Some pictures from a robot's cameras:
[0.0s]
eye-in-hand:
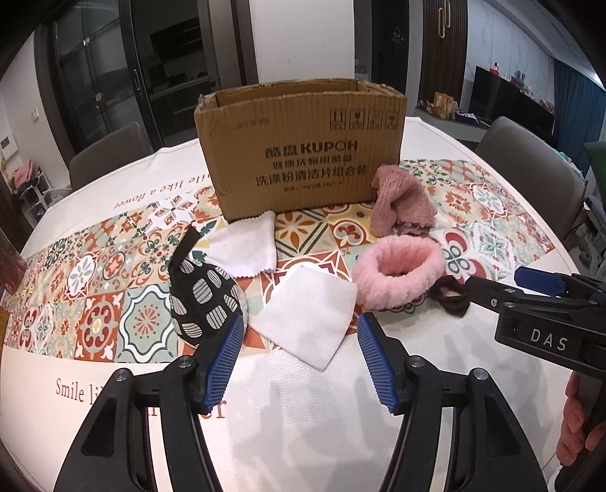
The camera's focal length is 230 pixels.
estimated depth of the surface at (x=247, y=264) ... 247 millimetres
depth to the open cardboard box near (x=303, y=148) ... 231 millimetres
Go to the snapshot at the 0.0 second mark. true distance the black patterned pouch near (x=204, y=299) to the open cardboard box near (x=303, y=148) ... 180 millimetres
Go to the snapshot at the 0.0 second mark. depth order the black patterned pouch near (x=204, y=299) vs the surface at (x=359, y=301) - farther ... the surface at (x=359, y=301)
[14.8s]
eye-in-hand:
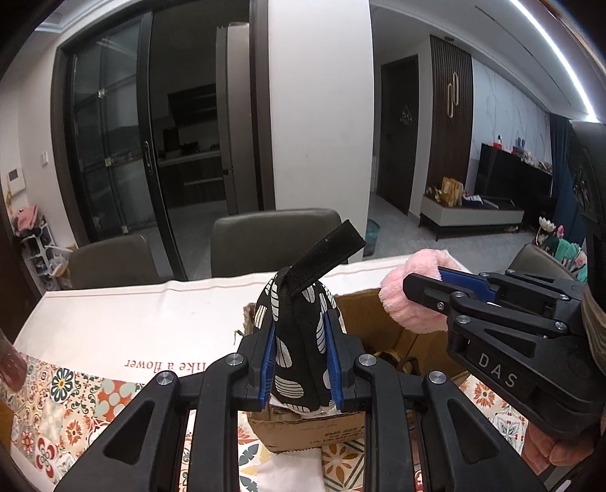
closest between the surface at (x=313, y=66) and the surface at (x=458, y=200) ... the surface at (x=313, y=66)
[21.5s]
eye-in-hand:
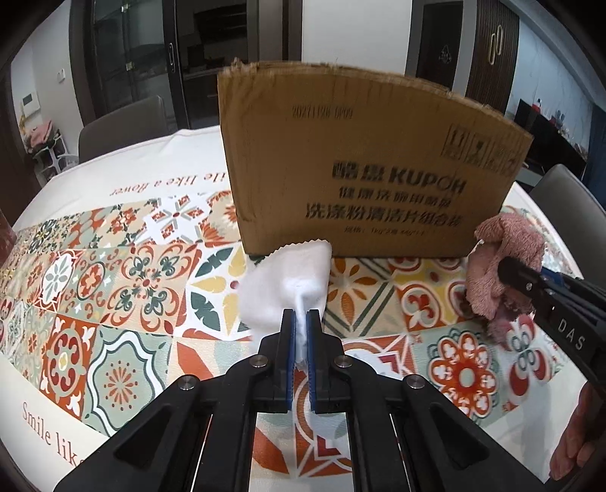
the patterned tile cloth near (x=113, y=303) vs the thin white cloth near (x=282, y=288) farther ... the patterned tile cloth
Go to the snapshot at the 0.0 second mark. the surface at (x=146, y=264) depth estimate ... 264 millimetres
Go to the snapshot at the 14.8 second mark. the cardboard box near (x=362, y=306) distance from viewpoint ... 291 millimetres
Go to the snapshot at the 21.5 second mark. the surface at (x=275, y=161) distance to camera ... 133 millimetres
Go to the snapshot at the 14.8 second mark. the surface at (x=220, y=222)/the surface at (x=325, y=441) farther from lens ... the surface at (x=220, y=222)
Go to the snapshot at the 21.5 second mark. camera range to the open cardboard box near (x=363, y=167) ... 134 millimetres
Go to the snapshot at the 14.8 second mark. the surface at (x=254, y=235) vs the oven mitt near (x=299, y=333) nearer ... the oven mitt near (x=299, y=333)
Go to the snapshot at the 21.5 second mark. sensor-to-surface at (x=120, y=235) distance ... 229 millimetres
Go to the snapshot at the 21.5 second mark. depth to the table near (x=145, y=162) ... 364 millimetres
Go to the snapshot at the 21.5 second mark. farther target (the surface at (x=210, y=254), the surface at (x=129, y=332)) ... the surface at (x=210, y=254)
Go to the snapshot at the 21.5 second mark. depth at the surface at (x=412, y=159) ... 127 millimetres
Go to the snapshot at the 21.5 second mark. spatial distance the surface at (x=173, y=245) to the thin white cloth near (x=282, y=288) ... 151 millimetres
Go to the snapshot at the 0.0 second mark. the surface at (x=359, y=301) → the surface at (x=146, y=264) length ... 269 millimetres
